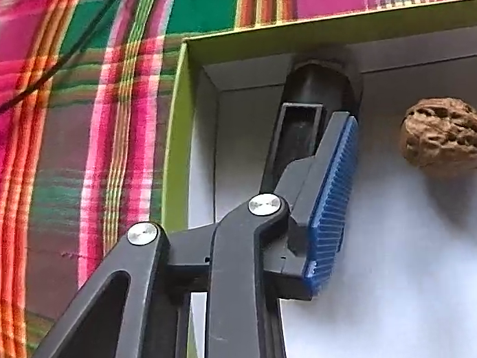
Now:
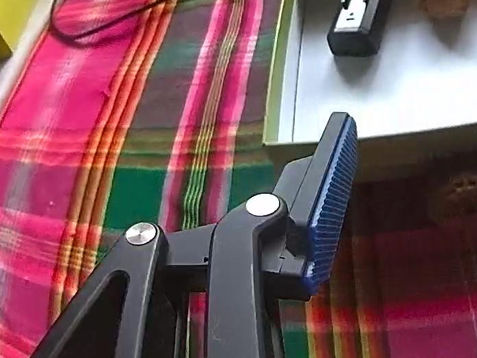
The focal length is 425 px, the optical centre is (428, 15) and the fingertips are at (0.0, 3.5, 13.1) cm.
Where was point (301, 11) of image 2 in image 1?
[209, 134]
